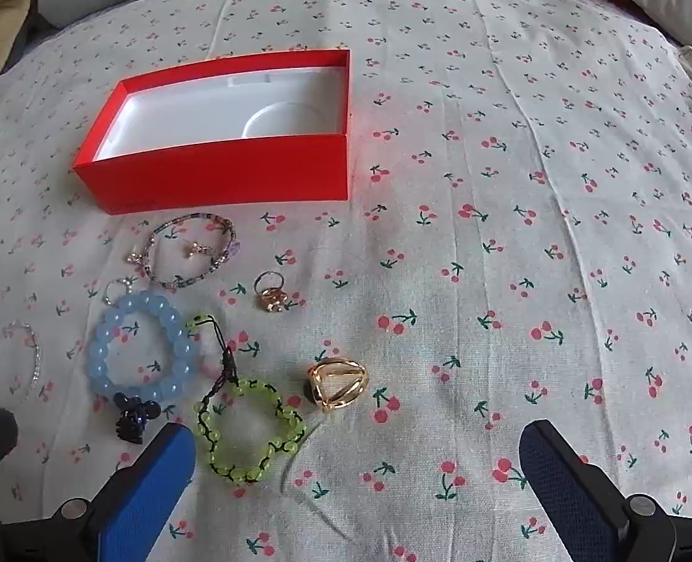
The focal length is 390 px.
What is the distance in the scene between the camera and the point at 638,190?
239 millimetres

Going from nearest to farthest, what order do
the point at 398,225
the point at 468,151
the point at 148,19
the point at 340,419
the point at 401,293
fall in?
the point at 340,419, the point at 401,293, the point at 398,225, the point at 468,151, the point at 148,19

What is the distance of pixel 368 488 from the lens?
14.6cm

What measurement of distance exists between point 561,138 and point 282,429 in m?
0.29

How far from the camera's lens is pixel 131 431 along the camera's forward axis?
6.22 inches

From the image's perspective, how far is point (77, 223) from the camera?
0.24m

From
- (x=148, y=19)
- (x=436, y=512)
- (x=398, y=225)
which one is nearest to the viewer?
(x=436, y=512)

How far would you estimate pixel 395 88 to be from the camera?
0.29 m

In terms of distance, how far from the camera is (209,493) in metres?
0.15

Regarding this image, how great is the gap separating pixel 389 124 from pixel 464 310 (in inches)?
6.21

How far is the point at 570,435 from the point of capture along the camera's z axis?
6.02 inches

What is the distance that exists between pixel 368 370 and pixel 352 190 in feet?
0.39

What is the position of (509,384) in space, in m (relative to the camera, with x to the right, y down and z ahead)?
(0.079, 0.049, 0.170)

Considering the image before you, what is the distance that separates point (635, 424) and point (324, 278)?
18.7cm

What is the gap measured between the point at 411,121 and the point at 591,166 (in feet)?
0.47

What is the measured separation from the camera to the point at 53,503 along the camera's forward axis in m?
0.14

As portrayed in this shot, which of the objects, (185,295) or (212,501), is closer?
(212,501)

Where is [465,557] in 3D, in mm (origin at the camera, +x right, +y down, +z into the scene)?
(49, 112, 123)

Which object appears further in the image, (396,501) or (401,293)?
(401,293)

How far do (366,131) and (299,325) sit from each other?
15.7cm

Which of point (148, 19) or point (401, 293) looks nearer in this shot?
point (401, 293)

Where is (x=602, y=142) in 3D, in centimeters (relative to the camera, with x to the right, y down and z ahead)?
(21.7, -12.5, 26.6)

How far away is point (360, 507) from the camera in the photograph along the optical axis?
0.14 m
